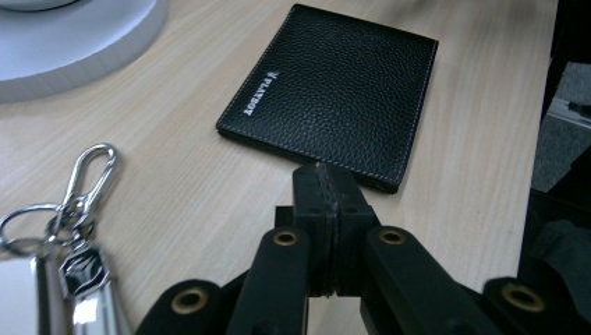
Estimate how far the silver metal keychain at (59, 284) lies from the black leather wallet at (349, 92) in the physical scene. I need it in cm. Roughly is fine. 16 centimetres.
